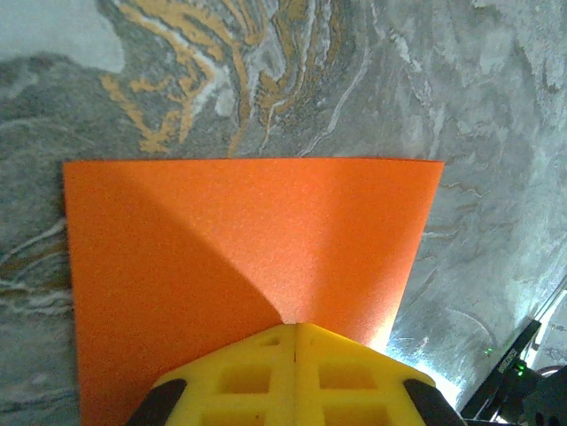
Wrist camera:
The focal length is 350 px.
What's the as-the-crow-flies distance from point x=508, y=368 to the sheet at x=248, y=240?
around 412mm
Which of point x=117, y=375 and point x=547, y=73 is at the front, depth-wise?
point x=117, y=375
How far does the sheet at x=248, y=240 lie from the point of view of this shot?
around 70mm
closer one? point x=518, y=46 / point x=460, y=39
point x=460, y=39
